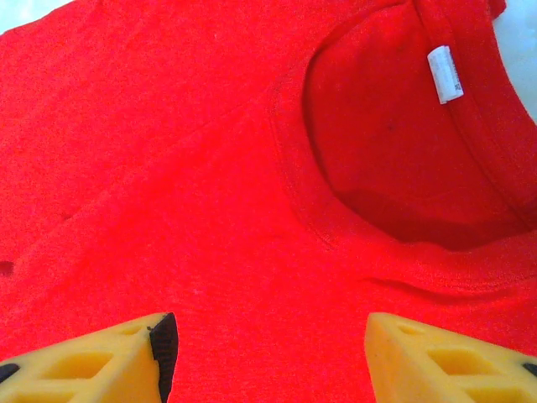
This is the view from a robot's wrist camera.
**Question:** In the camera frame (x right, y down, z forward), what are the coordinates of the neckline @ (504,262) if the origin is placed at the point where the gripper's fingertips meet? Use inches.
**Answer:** (4.1, -0.4, 2.0)

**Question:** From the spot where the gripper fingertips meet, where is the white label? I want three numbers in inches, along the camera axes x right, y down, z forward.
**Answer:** (3.5, -4.3, 3.0)

